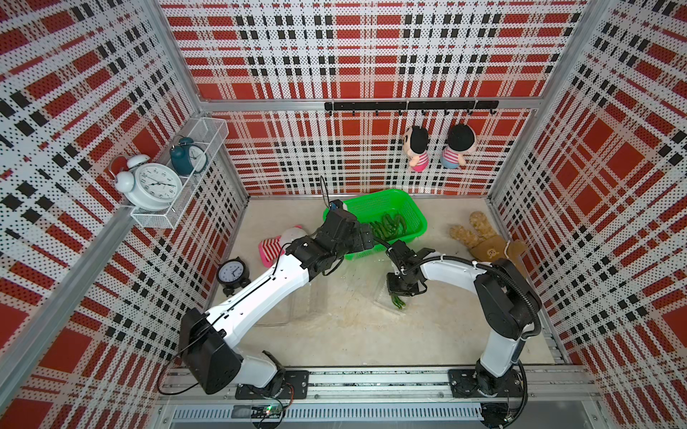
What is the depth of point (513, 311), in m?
0.489
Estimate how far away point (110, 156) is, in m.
0.601
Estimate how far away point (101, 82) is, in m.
0.587
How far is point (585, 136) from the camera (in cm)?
77.5
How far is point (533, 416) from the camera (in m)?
0.714
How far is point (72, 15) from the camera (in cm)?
52.6
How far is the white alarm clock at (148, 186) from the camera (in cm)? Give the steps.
Opposite edges: (138, 208), (159, 163)
Actual span ≈ 12.6 cm
Span in pixels = √((159 - 138)² + (208 - 163)²) = 50 px
Focal length ≈ 260 px
Distance from the camera = focal length · actual span / span in pixels = 260 · 12.6 / 50 = 65.5 cm
